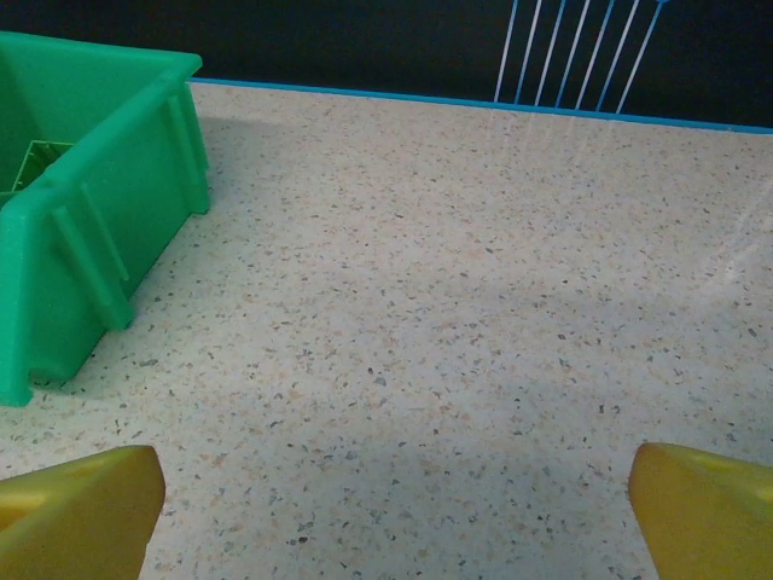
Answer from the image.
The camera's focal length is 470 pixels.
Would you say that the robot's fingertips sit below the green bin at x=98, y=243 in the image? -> yes
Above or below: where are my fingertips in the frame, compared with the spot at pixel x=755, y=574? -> above
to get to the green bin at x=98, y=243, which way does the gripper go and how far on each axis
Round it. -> 12 cm to the left, 1 cm up, 11 cm forward
